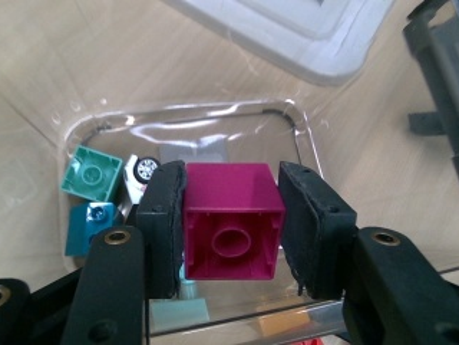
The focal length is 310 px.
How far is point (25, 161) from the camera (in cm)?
22.8
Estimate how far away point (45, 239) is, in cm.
21.5
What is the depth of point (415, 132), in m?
0.270
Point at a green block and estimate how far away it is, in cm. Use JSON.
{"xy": [92, 177], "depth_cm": 20.7}
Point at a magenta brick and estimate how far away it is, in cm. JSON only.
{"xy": [237, 246], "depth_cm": 9.3}
